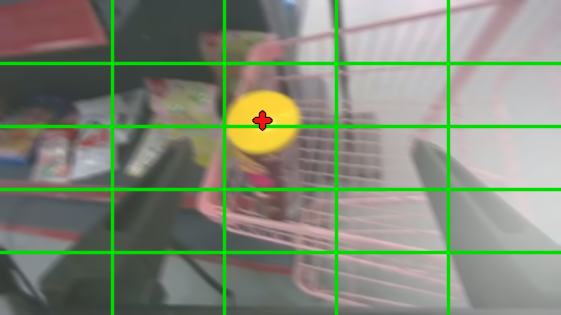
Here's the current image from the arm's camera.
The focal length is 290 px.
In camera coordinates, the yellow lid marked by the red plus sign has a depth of 10.8 inches.
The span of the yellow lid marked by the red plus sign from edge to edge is 2.8 inches.
